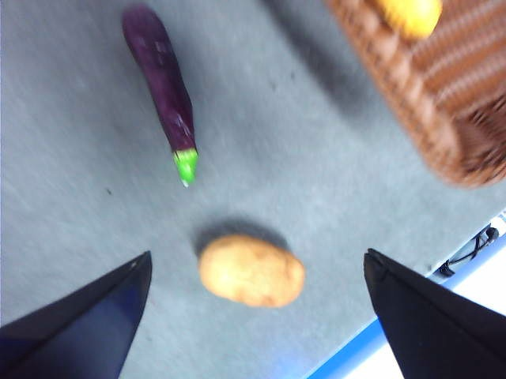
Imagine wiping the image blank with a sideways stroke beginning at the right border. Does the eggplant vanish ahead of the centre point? no
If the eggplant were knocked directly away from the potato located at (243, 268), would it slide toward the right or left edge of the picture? left
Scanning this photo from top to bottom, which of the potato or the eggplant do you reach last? the potato
